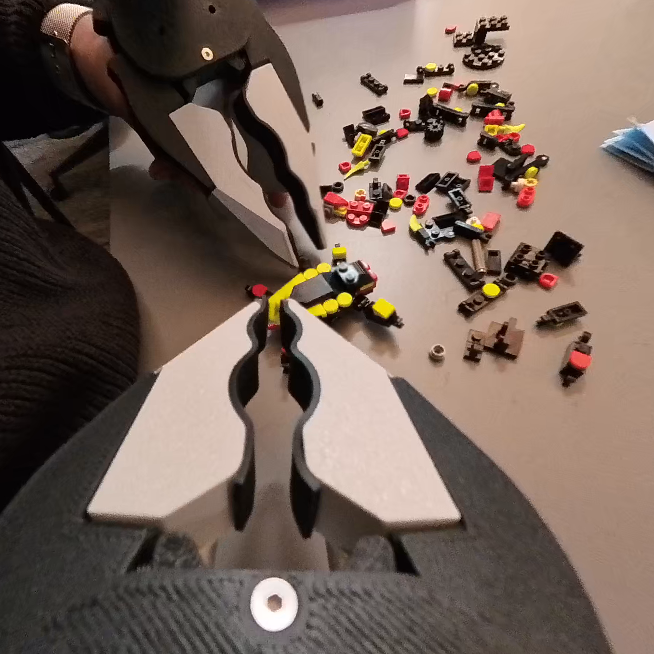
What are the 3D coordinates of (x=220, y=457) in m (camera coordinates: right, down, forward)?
(-0.021, 0.025, 0.071)

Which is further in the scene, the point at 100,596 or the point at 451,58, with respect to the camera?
the point at 451,58

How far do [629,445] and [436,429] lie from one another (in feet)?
0.498

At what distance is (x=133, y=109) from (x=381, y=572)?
0.686ft

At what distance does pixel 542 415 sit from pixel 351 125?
23.7 cm

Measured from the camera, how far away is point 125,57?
0.575 feet

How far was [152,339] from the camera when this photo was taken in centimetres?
22.2

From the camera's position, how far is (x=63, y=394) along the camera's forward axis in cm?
15.5

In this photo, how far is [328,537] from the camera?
75 millimetres

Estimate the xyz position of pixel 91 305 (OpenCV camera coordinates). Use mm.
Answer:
(-132, -11, 200)

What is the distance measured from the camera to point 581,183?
27.1cm

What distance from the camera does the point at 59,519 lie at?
0.187ft

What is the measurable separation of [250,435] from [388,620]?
0.128 feet

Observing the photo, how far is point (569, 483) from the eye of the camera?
0.179m

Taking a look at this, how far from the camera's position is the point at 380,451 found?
0.077 metres

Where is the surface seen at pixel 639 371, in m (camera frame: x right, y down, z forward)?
(0.144, 0.022, 0.205)

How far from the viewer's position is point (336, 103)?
0.332 m

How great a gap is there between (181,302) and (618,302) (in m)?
0.241
